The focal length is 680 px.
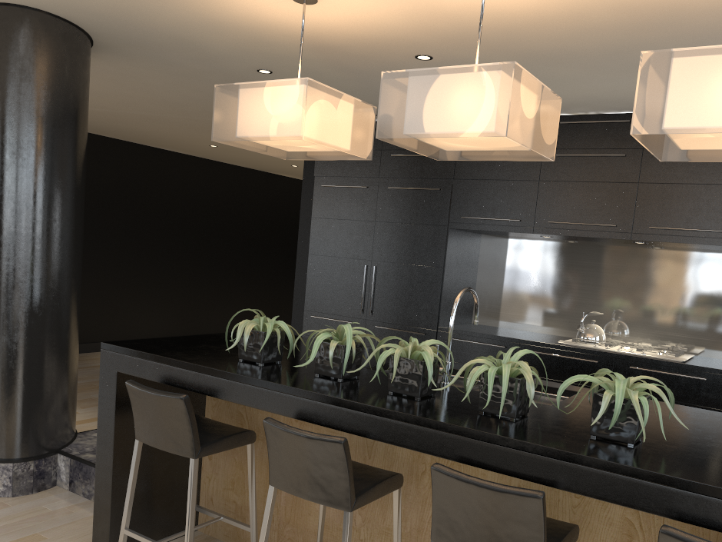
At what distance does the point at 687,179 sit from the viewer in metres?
4.67

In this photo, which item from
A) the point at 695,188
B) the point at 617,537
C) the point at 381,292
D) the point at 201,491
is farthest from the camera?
the point at 381,292

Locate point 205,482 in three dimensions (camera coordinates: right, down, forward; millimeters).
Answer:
(-844, 1144, 3590)

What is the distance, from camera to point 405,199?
5.85 meters

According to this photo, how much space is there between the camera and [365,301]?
6.06m

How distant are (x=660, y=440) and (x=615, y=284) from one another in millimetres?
3542

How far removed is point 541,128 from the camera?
271 cm

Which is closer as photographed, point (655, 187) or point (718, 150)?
point (718, 150)

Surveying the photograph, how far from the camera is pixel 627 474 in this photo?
6.16ft

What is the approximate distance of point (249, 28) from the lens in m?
3.79

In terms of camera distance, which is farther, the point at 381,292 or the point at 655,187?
the point at 381,292

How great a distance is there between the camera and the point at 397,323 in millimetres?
5869

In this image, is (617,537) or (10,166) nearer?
(617,537)

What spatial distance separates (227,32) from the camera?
3909 mm

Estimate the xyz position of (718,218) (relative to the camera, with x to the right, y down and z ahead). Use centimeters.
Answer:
(237, -34, 456)

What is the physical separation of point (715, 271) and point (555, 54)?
2456 millimetres

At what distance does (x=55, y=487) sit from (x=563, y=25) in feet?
12.6

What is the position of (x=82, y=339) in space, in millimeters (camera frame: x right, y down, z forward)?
(-3534, 868, 8555)

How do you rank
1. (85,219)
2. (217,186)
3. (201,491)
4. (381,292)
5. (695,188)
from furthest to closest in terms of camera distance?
(217,186) → (85,219) → (381,292) → (695,188) → (201,491)

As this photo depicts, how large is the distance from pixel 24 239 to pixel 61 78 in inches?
36.7

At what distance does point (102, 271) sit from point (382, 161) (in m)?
4.55

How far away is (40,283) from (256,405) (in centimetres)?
196

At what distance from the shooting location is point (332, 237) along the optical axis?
6.27 meters
